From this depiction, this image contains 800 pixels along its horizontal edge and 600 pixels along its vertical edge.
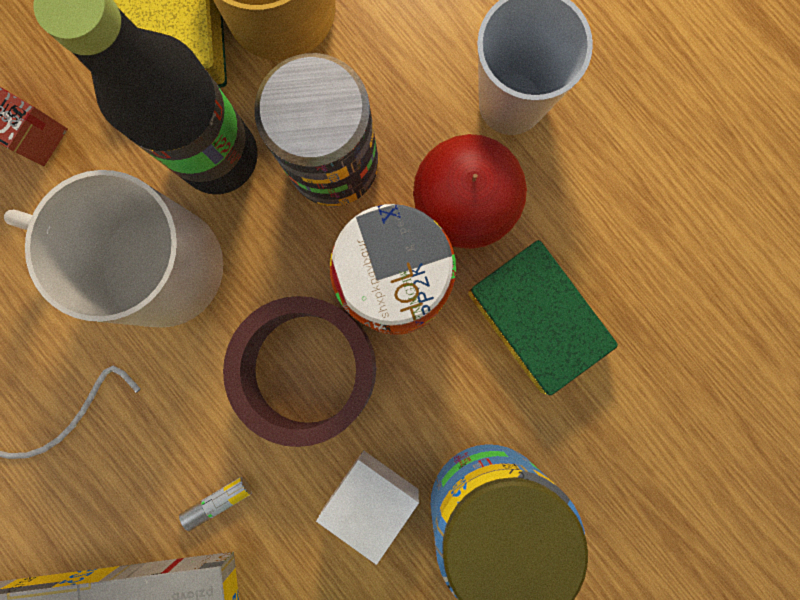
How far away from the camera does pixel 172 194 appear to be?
0.531 m

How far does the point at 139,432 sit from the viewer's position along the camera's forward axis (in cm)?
51.9

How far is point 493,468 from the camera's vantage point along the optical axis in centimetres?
40.8

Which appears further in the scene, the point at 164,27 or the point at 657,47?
the point at 657,47

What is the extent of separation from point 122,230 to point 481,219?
261mm

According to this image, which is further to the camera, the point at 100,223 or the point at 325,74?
the point at 100,223

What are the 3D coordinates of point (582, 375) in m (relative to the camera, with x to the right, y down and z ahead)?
(0.130, 0.054, 0.517)

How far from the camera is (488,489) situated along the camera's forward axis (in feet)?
1.250

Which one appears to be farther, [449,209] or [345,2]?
[345,2]

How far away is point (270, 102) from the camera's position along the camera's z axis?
41.0 cm

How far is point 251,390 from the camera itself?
1.625 feet

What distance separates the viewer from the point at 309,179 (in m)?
0.445

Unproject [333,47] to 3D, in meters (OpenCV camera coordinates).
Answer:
(-0.049, -0.187, 0.537)

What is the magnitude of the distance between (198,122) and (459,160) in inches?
6.33

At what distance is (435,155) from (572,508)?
0.762 ft

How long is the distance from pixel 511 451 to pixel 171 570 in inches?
9.45

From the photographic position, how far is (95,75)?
34.6cm
